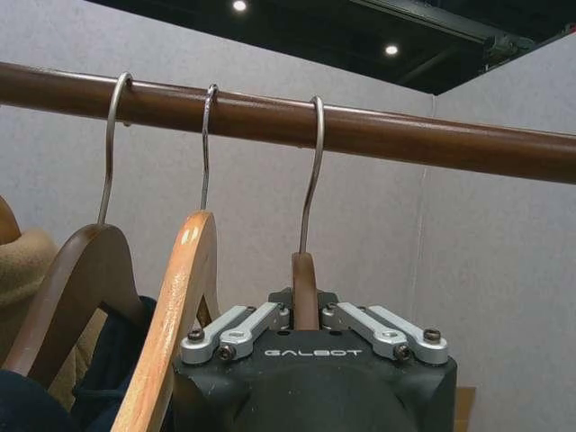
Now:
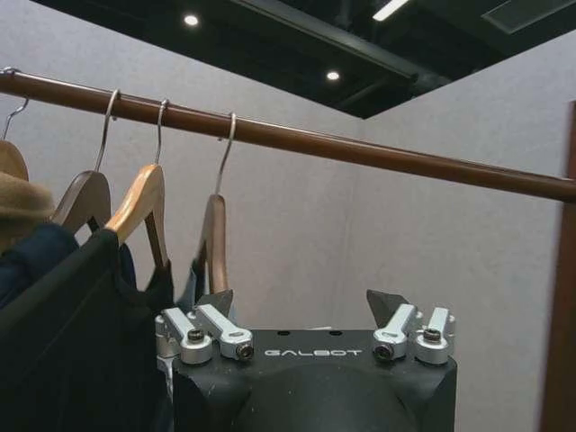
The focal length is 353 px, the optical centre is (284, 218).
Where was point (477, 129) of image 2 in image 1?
out of view
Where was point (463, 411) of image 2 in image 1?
out of view
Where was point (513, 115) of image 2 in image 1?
out of view
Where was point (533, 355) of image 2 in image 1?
out of view
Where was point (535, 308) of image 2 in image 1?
out of view
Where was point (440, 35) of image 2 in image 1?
out of view
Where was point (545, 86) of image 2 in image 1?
out of view
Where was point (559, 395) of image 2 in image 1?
out of view
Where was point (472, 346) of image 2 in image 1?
out of view
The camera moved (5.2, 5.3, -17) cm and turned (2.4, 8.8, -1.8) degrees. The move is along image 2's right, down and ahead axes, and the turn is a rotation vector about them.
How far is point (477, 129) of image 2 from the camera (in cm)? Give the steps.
Match in image 1: out of view, so can't triangulate
Depth by eye ~ 110.7 cm
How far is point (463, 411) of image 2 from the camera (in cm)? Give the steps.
Match in image 1: out of view, so can't triangulate
Depth by eye ~ 97.8 cm
